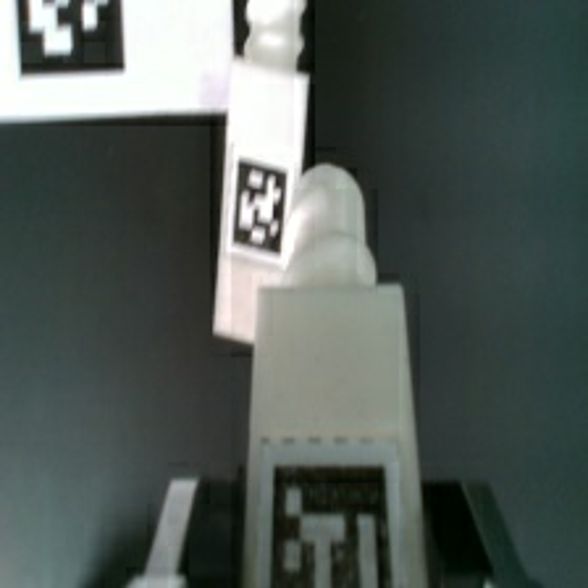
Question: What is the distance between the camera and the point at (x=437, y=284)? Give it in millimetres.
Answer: Maybe 198mm.

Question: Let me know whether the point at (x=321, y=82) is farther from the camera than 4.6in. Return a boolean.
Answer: True

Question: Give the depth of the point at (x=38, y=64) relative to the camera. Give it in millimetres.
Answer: About 186mm from the camera.

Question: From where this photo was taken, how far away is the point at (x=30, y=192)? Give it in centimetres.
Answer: Estimated at 19.1cm.

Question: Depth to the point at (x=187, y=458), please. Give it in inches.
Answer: About 7.9in.

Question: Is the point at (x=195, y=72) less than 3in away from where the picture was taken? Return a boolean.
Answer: False

